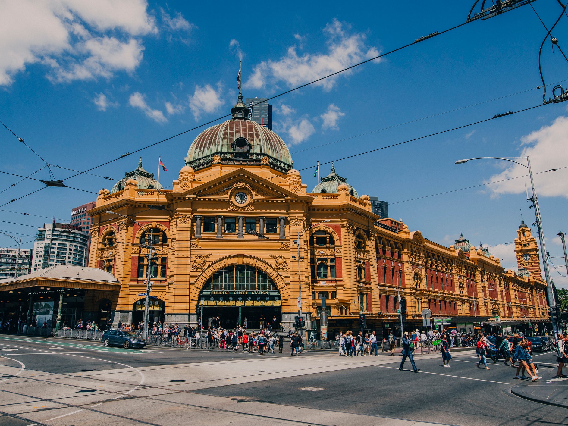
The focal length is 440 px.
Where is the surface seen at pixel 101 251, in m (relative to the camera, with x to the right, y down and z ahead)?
(-20.87, 4.39, 49.85)

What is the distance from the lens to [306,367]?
879 inches

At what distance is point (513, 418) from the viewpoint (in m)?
10.8

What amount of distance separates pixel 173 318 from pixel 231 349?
10886 mm

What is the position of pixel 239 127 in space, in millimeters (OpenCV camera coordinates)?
(-5497, -10564, 53915)

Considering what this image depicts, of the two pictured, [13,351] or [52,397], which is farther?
[13,351]

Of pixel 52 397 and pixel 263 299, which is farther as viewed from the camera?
pixel 263 299

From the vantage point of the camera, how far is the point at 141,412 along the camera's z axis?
10839mm

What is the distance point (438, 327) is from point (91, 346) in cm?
4634

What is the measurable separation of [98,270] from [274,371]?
3231cm

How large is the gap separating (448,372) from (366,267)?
32.9m

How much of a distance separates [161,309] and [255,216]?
45.3 ft

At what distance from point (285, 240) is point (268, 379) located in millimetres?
29890

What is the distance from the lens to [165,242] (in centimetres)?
4706

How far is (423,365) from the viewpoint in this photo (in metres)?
24.2

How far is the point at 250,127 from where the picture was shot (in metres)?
54.4

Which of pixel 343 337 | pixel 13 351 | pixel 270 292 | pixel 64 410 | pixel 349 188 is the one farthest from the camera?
pixel 349 188

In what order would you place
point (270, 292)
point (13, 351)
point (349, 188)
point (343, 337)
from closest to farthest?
1. point (13, 351)
2. point (343, 337)
3. point (270, 292)
4. point (349, 188)

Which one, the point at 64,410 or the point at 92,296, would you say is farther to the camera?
the point at 92,296

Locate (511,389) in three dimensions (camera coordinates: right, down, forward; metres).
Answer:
(7.89, 6.12, 15.30)

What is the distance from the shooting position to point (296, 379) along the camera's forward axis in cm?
1738

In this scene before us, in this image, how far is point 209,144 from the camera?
53.3 m

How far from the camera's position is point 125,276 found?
1815 inches
